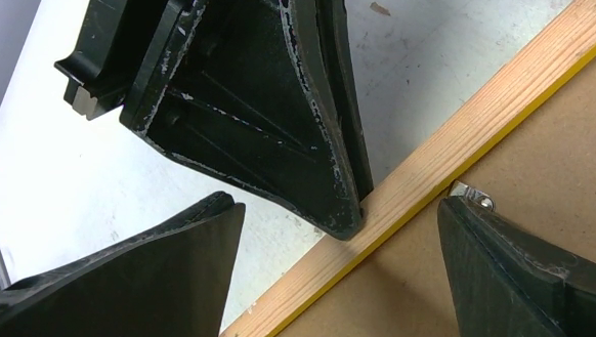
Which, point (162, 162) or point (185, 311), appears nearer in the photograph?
point (185, 311)

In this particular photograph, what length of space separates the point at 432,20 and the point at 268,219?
119 millimetres

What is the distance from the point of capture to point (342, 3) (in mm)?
149

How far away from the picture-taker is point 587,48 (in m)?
0.118

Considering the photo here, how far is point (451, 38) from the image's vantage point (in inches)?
6.54

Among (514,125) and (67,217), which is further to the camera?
(67,217)

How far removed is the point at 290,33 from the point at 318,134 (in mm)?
36

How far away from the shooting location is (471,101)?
138mm

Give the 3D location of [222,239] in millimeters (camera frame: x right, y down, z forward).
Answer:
(-22, 21, 136)

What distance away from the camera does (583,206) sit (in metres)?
0.123

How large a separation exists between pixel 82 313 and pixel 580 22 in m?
0.139

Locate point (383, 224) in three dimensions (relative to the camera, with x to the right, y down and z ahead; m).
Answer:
(0.031, 0.020, 0.157)

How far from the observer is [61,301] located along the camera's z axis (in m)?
0.066

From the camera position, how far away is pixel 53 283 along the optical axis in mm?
80

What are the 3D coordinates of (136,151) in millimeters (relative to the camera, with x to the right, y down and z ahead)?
(-107, -12, 311)

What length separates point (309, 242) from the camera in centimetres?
20.3

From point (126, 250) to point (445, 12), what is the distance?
14.2 centimetres

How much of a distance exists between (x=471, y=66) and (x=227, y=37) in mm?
90

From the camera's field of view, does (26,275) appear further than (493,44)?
Yes

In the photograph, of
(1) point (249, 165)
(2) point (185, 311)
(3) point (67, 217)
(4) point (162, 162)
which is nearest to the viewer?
(2) point (185, 311)

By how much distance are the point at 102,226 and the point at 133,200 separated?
0.042m

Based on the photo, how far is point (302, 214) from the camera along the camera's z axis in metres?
0.157

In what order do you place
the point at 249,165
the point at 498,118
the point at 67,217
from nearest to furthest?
the point at 498,118
the point at 249,165
the point at 67,217
